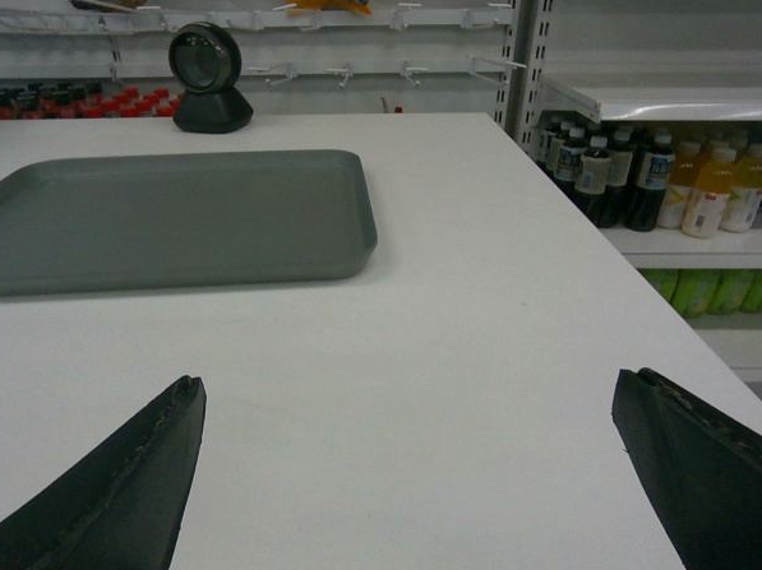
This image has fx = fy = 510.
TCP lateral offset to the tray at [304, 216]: 66 mm left
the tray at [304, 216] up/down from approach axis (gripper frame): 115 mm down
